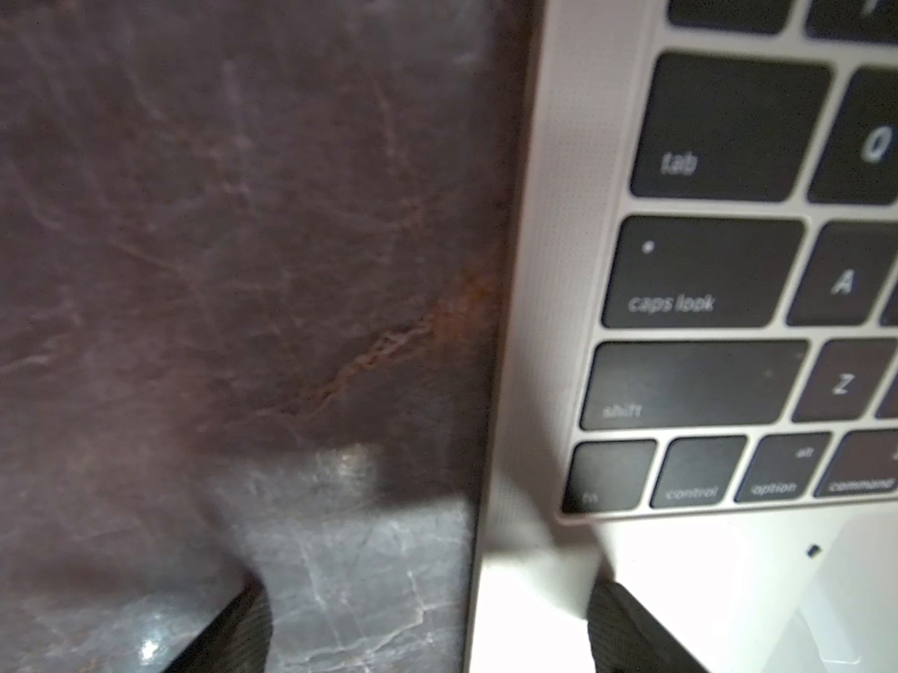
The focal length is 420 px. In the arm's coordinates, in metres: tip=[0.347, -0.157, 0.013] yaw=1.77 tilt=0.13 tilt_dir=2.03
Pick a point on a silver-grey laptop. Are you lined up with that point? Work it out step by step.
Silver-grey laptop: at (763, 423)
Going straight down, the gripper lands at: (427, 586)
Gap right in the image ≈ 0.065 m
Gap up in the image ≈ 0.043 m
Image right, in the arm's axes = (cos(yaw), sin(yaw)) = (cos(1.77), sin(1.77)) = (-0.198, 0.980)
Image up, in the arm's axes = (-sin(yaw), cos(yaw)) = (-0.980, -0.198)
Move = gap right × image right + gap up × image up = 0.065 × (-0.198, 0.980) + 0.043 × (-0.980, -0.198) = (-0.055, 0.055) m
Goal = tip + move = (0.347, -0.157) + (-0.055, 0.055) = (0.292, -0.102) m
Distance to move = √((-0.055)² + 0.055²) = 0.078 m
Lined up (within 0.02 m)? 0.078 ≥ 0.02, so no
